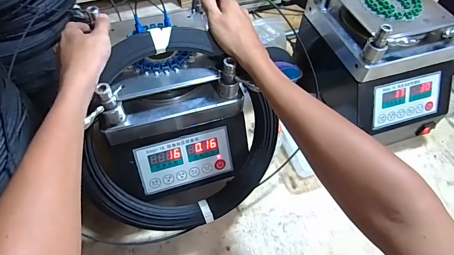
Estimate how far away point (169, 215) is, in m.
0.46
